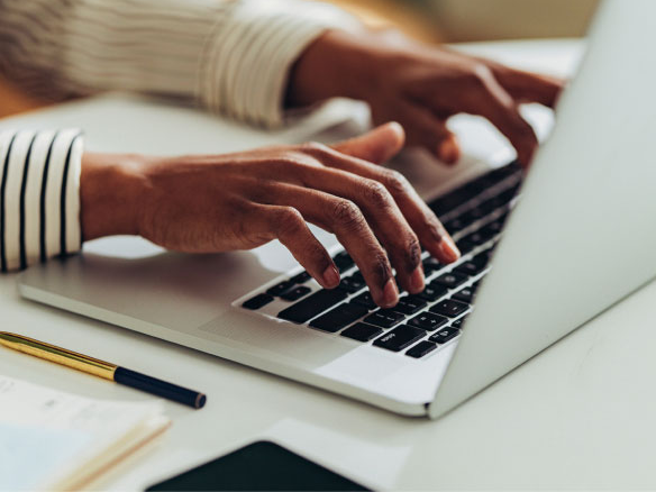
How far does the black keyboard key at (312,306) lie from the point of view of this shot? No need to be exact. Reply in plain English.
The depth of the black keyboard key at (312,306) is 0.70 metres.

